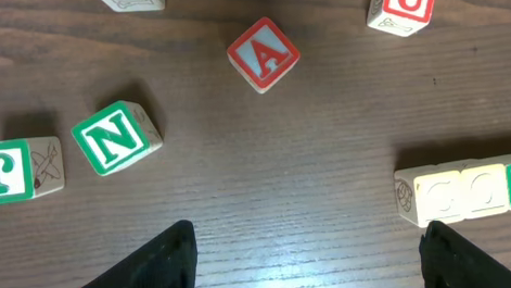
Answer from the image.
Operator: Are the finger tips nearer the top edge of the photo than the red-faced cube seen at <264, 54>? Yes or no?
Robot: no
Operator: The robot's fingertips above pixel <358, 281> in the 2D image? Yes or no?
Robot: yes
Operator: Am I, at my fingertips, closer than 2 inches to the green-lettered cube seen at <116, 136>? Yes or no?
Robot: no
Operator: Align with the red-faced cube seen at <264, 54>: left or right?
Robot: left
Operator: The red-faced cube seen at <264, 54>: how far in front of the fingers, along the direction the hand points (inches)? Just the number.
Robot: 4.6
